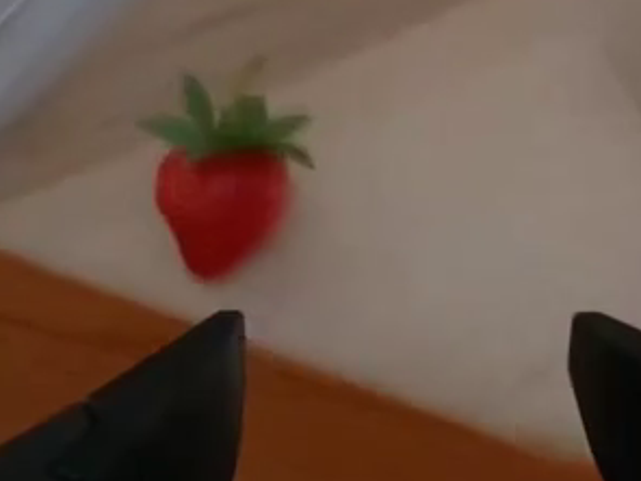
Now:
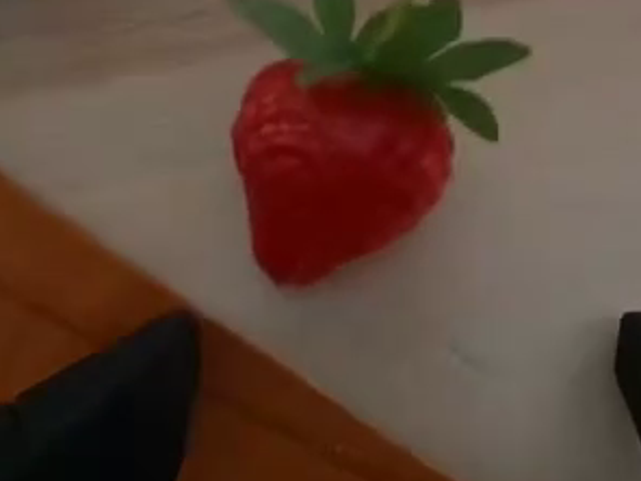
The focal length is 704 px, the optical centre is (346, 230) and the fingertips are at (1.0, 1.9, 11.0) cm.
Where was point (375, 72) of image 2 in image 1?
[232, 145]
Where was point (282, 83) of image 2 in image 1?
[178, 164]
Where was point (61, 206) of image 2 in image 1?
[60, 267]
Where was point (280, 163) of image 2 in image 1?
[188, 211]
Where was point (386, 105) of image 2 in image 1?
[242, 162]
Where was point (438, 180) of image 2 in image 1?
[283, 200]
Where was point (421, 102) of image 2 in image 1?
[263, 155]
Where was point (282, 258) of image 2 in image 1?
[203, 266]
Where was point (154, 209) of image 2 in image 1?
[119, 255]
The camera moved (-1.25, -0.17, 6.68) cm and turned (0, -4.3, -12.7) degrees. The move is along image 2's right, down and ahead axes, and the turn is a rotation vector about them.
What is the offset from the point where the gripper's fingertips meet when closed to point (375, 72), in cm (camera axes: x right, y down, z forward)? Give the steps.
Match in image 1: (232, 145)
Lens distortion: small
Without the rotation = (232, 145) rotated by (0, 4.3, 12.7) degrees = (306, 129)
Disparity in x = 306 - 375 = -69 px
Pixels from centre = 306 - 346 = -40 px
Depth = (focal length × move right - pixels from centre × move ahead) / disparity = (704 × (-1.25) - (-40) × 6.68) / (-69) = (-880 - (-267.2)) / (-69) = -612.8 / (-69) = 8.9 cm
Right of the camera = (x - centre x) × depth / focal length = (375 - 346) × 8.9 / 704 = 0.4 cm
Down from the camera = (y - centre y) × depth / focal length = (72 - 230) × 8.9 / 704 = -2.0 cm
From the fingertips = (right, down, depth) - fingertips = (0.4, -2.0, 8.9) - (1.0, 1.9, 11.0) = (-0.6, -3.9, -2.1) cm
Between the fingers? no
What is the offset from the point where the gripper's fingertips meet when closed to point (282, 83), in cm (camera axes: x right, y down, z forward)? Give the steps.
Match in image 1: (178, 164)
Lens distortion: small
Without the rotation = (178, 164) rotated by (0, 4.3, 12.7) degrees = (251, 136)
Disparity in y = 136 - 83 = 53 px
Pixels from centre = 136 - 230 = -94 px
Depth = (focal length × move down - pixels from centre × move ahead) / disparity = (704 × (-0.17) - (-94) × 6.68) / 53 = (-119.68 - (-627.92)) / 53 = 508.24 / 53 = 9.6 cm
Right of the camera = (x - centre x) × depth / focal length = (282 - 346) × 9.6 / 704 = -0.9 cm
Down from the camera = (y - centre y) × depth / focal length = (83 - 230) × 9.6 / 704 = -2.0 cm
From the fingertips = (right, down, depth) - fingertips = (-0.9, -2.0, 9.6) - (1.0, 1.9, 11.0) = (-1.9, -3.9, -1.4) cm
Between the fingers? no
